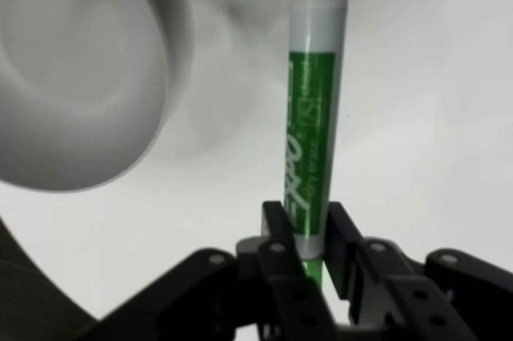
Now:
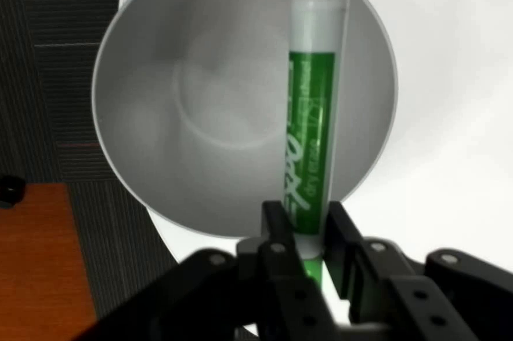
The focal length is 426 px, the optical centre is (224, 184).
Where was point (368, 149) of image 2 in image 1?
[142, 144]
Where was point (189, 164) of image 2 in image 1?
out of view
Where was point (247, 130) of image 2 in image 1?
[66, 84]
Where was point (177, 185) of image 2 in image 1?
out of view
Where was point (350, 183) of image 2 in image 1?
[117, 169]
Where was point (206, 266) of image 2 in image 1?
on the gripper
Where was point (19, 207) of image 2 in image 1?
out of view
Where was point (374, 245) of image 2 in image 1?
on the gripper
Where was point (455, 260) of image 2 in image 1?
on the gripper
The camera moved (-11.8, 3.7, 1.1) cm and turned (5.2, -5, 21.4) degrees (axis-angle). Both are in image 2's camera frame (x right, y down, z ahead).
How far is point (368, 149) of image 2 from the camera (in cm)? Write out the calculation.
Match in image 1: (142, 144)
Lens distortion: small
Corrected for the turn = (142, 144) rotated by (-5.2, 5, -21.4) degrees = (178, 208)
Parallax in x = 178 − 368 = -190 px
Pixels from centre = 178 − 224 = -46 px
Depth = (focal length × move right − pixels from centre × move ahead) / parallax = (426 × (-11.8) − (-46) × 1.1) / (-190) = (-5026.8 − (-50.6)) / (-190) = -4976.2 / (-190) = 26.2 cm
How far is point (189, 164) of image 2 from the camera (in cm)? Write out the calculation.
Match in image 1: out of view, so can't triangulate
Estimated depth ≈ 30.5 cm
